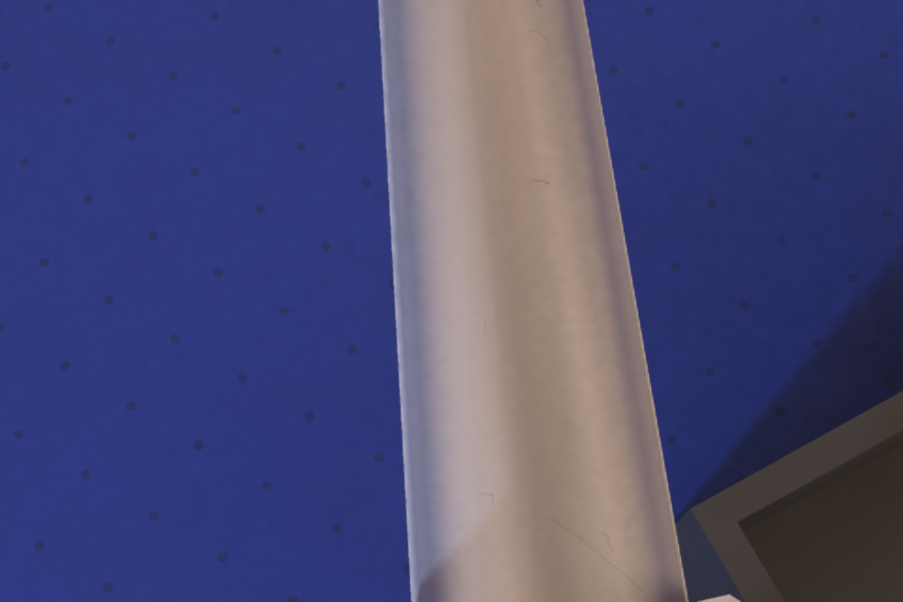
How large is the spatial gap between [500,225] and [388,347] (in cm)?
52.2

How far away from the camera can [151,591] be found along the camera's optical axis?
75.6cm

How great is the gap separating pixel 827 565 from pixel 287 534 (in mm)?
271

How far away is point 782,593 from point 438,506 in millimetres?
543

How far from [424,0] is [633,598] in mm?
140

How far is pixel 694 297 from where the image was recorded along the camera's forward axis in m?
0.797

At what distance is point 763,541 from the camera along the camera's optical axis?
0.758m

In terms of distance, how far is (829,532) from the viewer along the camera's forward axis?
75.9 centimetres

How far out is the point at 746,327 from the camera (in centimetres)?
79.2

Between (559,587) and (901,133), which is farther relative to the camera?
(901,133)

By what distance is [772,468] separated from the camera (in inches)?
23.62

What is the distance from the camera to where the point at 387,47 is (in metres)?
0.321

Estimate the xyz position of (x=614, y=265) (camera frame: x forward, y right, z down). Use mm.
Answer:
(276, 30, -6)

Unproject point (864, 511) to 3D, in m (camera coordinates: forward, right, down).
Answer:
(0.762, 0.208, 0.106)

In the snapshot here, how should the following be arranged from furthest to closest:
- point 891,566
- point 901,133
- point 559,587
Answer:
point 901,133
point 891,566
point 559,587

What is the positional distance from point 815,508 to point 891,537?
4.0cm

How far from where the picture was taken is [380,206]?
812 millimetres

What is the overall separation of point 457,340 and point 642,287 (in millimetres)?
548

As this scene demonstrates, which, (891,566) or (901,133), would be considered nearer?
(891,566)

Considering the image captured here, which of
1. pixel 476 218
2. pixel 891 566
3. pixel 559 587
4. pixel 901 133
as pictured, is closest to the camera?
pixel 559 587

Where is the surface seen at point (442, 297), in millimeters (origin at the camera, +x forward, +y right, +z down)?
(267, -2, -1)

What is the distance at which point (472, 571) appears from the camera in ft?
0.769
